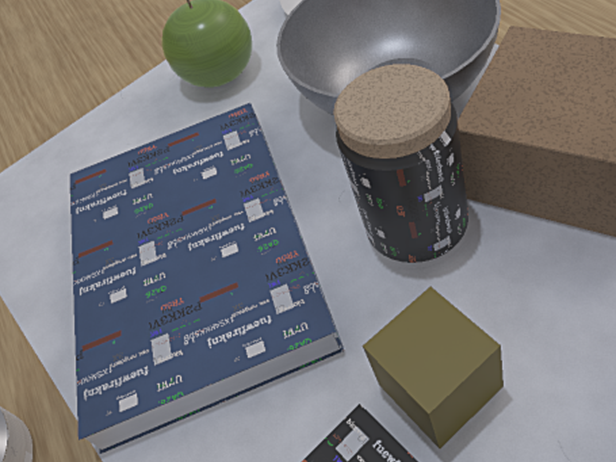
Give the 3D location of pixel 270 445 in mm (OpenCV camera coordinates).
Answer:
(-22, 126, 383)

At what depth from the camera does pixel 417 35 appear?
1.833 feet

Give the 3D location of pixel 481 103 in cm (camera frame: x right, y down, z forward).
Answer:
(11.5, -8.4, 40.6)

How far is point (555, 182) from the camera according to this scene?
0.389 meters

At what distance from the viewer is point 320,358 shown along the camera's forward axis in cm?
40.6

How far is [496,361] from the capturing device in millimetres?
333

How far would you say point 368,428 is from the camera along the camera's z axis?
34.2 cm

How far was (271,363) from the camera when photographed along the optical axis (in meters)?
0.395

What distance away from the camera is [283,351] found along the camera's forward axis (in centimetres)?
38.7

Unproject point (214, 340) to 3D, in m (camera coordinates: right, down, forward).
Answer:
(-0.059, 0.069, 0.406)

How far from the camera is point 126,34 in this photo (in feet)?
2.350

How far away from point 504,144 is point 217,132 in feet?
0.810

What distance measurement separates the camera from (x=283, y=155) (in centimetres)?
53.0
